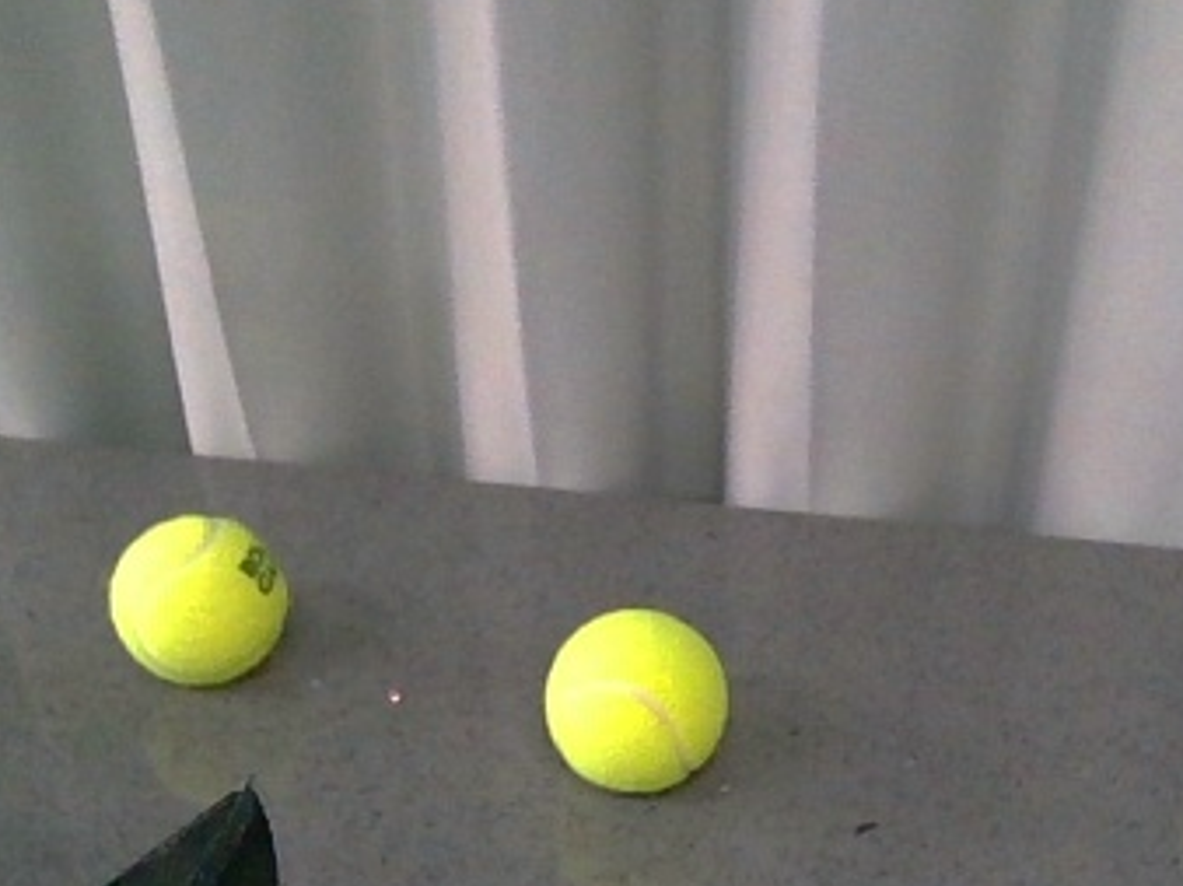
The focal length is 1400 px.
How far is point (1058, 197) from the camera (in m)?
0.639
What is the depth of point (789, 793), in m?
0.532
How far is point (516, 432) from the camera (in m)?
0.729
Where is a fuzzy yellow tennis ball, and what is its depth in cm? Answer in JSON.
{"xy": [201, 597], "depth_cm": 55.3}
